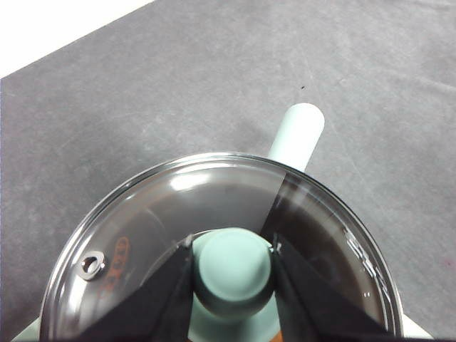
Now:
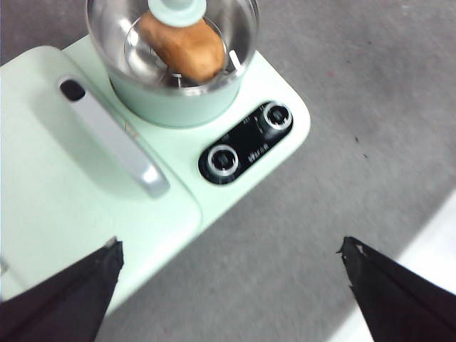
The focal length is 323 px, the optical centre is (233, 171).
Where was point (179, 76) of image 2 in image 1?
out of view
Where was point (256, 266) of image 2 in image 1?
out of view
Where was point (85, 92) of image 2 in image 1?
out of view
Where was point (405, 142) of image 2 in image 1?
out of view
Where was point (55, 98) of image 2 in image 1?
out of view
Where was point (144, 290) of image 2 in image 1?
out of view
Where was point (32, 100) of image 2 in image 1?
out of view
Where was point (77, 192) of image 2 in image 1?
out of view
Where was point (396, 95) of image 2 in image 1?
out of view
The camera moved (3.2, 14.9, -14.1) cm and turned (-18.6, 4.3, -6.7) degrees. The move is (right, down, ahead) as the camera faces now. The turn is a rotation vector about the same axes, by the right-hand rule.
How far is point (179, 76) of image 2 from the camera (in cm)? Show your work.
In image 1: out of view, so can't triangulate
Depth by eye ≈ 32.8 cm
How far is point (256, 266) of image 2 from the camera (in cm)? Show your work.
In image 1: out of view, so can't triangulate
Depth by eye ≈ 40.4 cm
